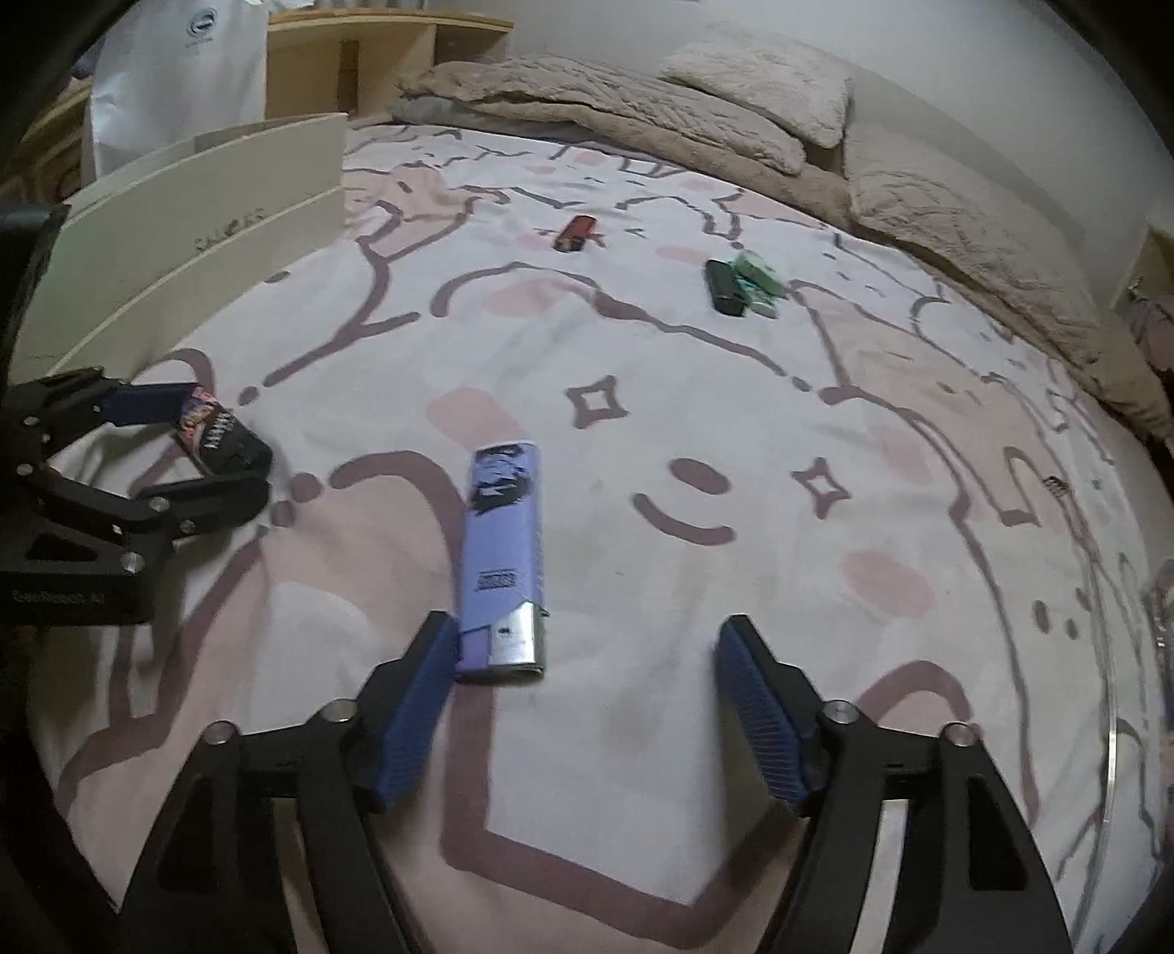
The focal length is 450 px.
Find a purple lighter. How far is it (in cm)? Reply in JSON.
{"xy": [503, 566], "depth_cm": 12.1}
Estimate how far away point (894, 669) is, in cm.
12.2
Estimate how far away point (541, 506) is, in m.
0.15
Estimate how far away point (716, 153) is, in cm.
57.9
